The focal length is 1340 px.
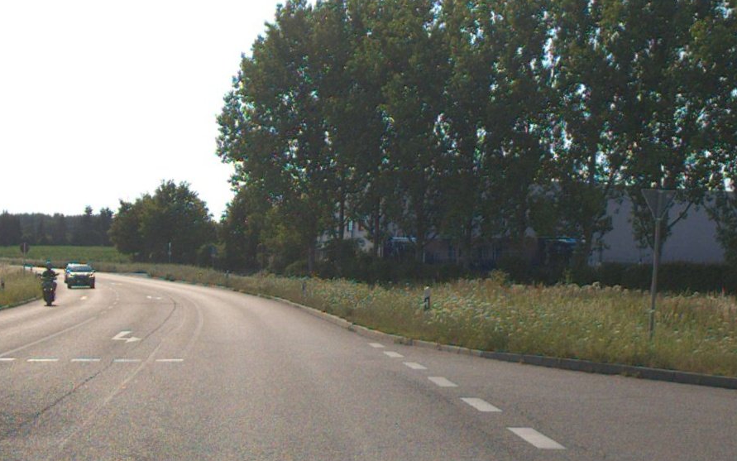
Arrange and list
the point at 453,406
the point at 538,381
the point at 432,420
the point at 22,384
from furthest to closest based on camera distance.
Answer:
the point at 538,381 → the point at 22,384 → the point at 453,406 → the point at 432,420

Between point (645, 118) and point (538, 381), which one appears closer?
point (538, 381)

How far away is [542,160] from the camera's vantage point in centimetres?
7656

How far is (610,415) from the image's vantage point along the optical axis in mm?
14433

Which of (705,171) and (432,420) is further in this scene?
(705,171)

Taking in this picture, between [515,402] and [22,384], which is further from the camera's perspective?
[22,384]

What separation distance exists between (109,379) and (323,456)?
814 centimetres

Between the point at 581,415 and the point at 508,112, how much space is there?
6201 centimetres

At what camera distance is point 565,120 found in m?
72.3

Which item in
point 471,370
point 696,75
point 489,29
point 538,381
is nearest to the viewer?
point 538,381

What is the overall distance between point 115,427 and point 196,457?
7.33 ft

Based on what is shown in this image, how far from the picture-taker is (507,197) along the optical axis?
7685 cm

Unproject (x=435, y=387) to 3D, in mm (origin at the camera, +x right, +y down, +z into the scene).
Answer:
(858, 1940, 17338)

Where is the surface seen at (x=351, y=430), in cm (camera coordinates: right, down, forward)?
(-16, 183, 1275)

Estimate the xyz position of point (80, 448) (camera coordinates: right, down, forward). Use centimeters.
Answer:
(-248, 179, 1137)

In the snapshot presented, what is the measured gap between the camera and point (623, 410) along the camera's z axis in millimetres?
15077

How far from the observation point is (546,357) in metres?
22.2

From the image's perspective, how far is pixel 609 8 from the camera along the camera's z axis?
70.0 m

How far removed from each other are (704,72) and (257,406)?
5930 centimetres

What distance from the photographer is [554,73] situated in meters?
80.8

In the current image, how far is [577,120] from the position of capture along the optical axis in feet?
240

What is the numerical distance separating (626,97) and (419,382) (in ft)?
176

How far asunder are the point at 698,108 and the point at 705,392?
56141 mm
